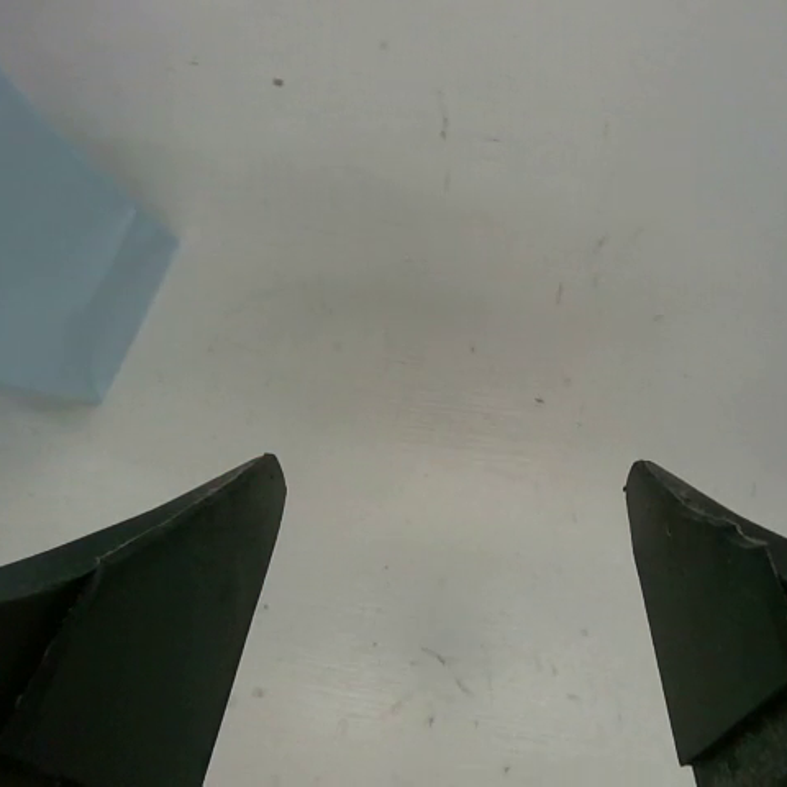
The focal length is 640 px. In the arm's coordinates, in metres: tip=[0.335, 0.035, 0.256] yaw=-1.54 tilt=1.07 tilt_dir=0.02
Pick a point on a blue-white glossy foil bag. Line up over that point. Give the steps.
Blue-white glossy foil bag: pixel (63, 261)
Where the gripper would land: (458, 503)
Gap right in the image ≈ -0.197 m
Gap up in the image ≈ 0.113 m
Image right, in the arm's axes = (cos(yaw), sin(yaw)) = (cos(-1.54), sin(-1.54)) = (0.031, -1.000)
Image up, in the arm's axes = (-sin(yaw), cos(yaw)) = (1.000, 0.031)
Move = gap right * image right + gap up * image up = -0.197 * (0.031, -1.000) + 0.113 * (1.000, 0.031) = (0.107, 0.201) m
New position = tip + move = (0.335, 0.035) + (0.107, 0.201) = (0.442, 0.236) m
Distance to move = sqrt(0.107^2 + 0.201^2) = 0.228 m
Lined up before moving (within 0.02 m)? 0.228 >= 0.02, so no
